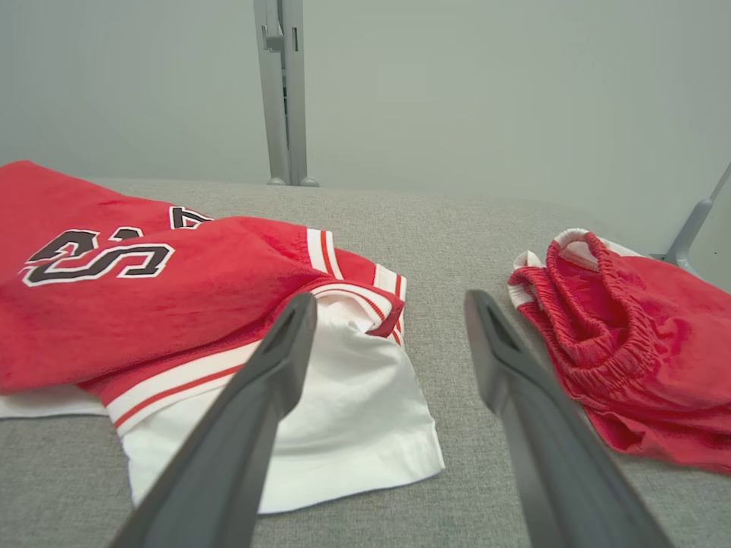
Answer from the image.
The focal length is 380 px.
The distance from the camera to the point at 92,406 is 7.3 inches.
Checking the point at 694,232 against the point at 394,110, the one with less depth is the point at 394,110.
From the point at 694,232 to the point at 103,234 it is 46.7 inches.
In this image, the depth of the point at 474,184 is roughly 30.7 inches.
The distance from the camera to the point at 696,110 minus the distance to the point at 330,381 comes out to 21.6 inches.
The distance from the camera to the point at 103,234 comes out to 10.7 inches.
